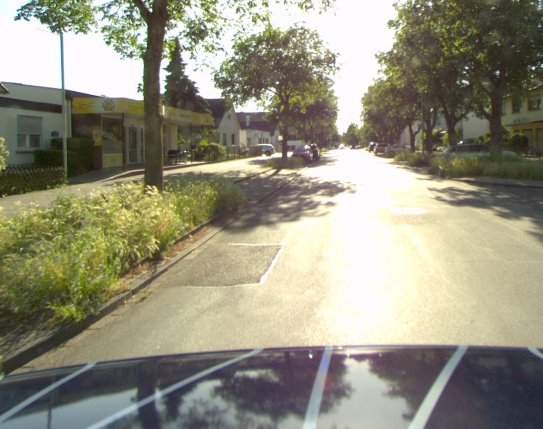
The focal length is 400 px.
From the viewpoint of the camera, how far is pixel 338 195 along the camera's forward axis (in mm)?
12591

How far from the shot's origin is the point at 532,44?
50.7ft

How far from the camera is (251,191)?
15.1 meters

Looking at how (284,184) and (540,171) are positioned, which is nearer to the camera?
(540,171)

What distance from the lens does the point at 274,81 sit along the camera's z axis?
919 inches

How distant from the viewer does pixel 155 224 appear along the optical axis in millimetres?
6756

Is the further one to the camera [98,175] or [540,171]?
[98,175]

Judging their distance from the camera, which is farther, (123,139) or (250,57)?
(250,57)

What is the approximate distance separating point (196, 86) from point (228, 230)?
2529cm

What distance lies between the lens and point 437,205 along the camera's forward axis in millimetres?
9823

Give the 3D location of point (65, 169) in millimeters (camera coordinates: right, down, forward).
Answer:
(-7822, -1858, 16699)

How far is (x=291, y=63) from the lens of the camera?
25928mm

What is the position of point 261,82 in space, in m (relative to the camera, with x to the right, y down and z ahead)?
(-0.53, -8.17, 23.98)

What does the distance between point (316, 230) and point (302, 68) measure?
18.9 m

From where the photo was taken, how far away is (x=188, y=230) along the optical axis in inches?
304

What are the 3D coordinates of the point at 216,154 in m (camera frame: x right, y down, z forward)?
(-3.92, -4.59, 30.35)

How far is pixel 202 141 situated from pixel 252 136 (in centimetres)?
1680

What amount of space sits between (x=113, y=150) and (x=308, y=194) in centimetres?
1215

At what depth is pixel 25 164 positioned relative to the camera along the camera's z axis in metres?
16.9

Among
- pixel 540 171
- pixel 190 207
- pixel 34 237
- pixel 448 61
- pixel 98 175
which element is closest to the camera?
pixel 34 237

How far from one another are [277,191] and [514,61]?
11.6 m

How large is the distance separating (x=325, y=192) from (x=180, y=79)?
85.4 feet

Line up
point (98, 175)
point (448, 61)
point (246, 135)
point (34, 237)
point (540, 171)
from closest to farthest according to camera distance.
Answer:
point (34, 237)
point (540, 171)
point (98, 175)
point (448, 61)
point (246, 135)
